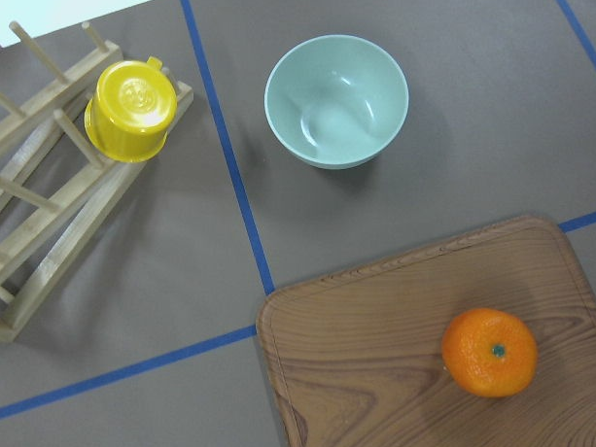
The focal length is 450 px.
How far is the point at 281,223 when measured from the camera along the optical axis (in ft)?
1.496

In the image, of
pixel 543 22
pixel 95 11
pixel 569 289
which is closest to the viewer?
pixel 569 289

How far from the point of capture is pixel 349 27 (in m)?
0.513

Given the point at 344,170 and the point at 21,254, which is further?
the point at 344,170

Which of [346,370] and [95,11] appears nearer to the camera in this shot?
[346,370]

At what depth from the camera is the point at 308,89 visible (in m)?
0.475

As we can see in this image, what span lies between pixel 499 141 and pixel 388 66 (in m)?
0.138

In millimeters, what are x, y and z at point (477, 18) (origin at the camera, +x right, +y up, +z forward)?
(199, 227, 503)

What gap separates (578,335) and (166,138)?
44.5 cm

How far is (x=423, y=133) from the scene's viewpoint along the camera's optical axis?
47.1 centimetres

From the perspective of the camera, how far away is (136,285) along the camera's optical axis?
0.447 m

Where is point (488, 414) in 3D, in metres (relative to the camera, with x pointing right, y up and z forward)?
(0.164, -0.165, 0.388)

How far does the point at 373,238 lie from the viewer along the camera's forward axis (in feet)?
1.461

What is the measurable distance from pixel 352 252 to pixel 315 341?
9.3 cm

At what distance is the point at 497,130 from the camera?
465mm

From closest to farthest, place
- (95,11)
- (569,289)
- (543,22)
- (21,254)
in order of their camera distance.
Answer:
1. (21,254)
2. (569,289)
3. (543,22)
4. (95,11)

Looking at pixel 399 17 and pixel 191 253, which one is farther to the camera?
pixel 399 17

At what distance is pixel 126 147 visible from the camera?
411mm

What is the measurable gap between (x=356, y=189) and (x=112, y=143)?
23.6 centimetres

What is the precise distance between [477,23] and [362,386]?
40.4 cm

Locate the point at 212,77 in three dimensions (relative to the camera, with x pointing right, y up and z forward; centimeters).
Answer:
(-9.6, 16.4, 50.7)

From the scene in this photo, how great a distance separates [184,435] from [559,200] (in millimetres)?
418

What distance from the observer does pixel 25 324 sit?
1.443ft
